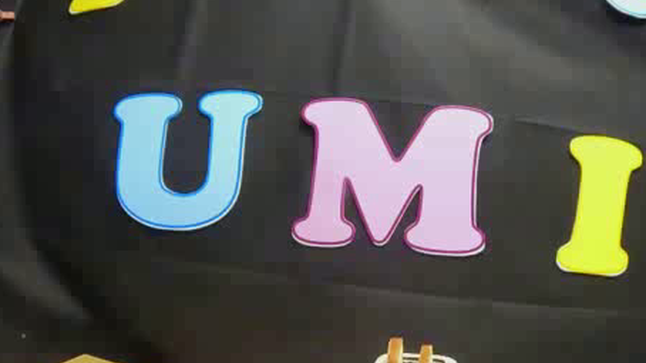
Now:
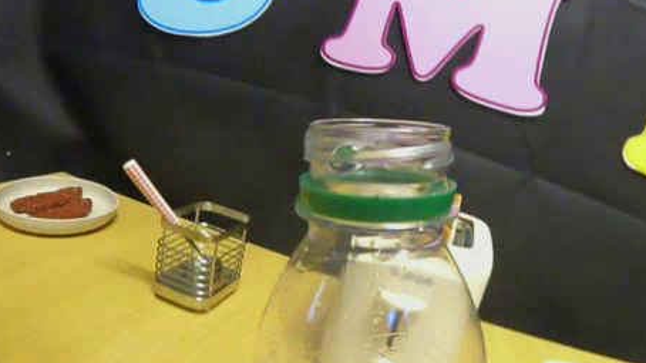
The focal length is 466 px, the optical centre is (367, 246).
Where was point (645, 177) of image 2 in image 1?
[580, 274]
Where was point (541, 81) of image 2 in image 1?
[477, 223]
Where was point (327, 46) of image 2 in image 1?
[297, 228]
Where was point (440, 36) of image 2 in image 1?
[388, 202]
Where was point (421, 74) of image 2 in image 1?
[379, 240]
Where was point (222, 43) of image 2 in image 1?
[205, 233]
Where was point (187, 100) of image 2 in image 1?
[185, 281]
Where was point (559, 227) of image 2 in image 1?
[518, 334]
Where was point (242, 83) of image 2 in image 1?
[230, 263]
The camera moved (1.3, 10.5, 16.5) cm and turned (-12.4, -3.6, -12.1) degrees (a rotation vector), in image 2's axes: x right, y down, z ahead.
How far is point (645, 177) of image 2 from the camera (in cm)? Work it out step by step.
In image 1: (580, 274)
Lens distortion: too large to triangulate
Depth ~ 63.8 cm
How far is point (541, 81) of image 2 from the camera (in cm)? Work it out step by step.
In image 1: (477, 223)
Lens distortion: too large to triangulate
Depth ~ 62.7 cm
